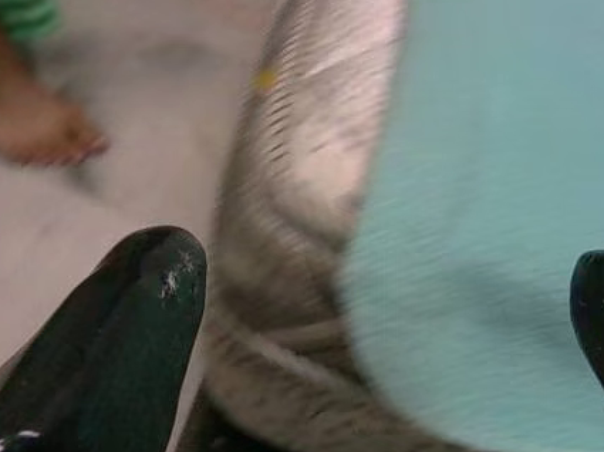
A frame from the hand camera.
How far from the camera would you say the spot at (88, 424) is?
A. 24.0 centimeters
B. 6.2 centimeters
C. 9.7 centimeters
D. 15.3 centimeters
B
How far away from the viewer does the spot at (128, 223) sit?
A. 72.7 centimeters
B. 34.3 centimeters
A
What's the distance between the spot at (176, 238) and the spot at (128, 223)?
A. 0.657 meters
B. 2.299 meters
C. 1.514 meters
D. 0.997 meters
A
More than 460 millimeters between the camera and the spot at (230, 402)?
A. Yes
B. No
B
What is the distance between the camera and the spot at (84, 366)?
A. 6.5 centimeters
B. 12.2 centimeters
A
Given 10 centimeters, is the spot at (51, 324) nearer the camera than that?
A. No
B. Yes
B
